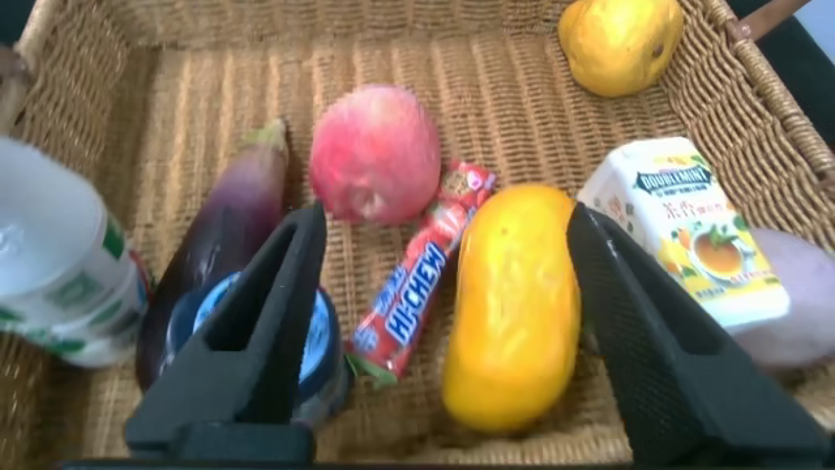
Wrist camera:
To place the eggplant at the mango, the robot would have to move it horizontally to the right in the image.
Which way the eggplant moves to reach the pear, left or right in the image: right.
the pear is the destination; in depth from the camera, the mango goes farther
For the mango versus the eggplant in the camera frame, the vertical direction is down.
the on-screen vertical direction for getting the eggplant to the pear is up
